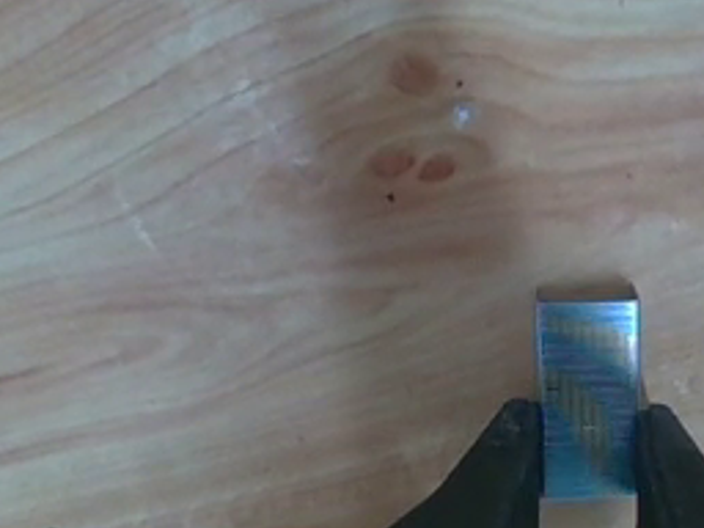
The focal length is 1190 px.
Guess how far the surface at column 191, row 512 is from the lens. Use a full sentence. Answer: The surface at column 191, row 512 sits 159 millimeters from the camera.
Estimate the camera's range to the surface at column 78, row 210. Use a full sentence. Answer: The z-distance from the camera to the surface at column 78, row 210 is 147 millimeters.
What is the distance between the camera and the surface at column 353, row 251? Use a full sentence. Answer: In camera coordinates, the surface at column 353, row 251 has a depth of 145 millimeters.
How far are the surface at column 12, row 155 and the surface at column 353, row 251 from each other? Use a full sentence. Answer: The actual distance between the surface at column 12, row 155 and the surface at column 353, row 251 is close to 40 millimeters.
